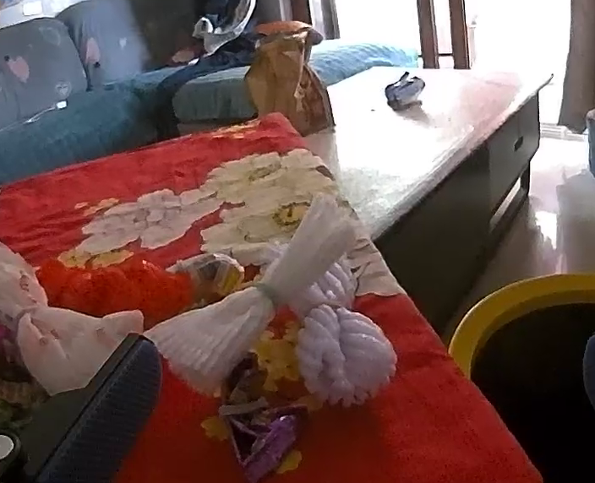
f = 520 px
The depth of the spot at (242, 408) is 0.27 metres.
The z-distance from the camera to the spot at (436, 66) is 2.53 metres.
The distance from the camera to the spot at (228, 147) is 0.75 metres.
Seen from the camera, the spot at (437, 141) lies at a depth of 1.10 metres.
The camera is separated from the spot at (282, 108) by 1.22 metres.
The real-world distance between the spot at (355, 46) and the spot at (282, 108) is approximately 1.14 metres.
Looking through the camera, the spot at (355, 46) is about 2.18 metres away.
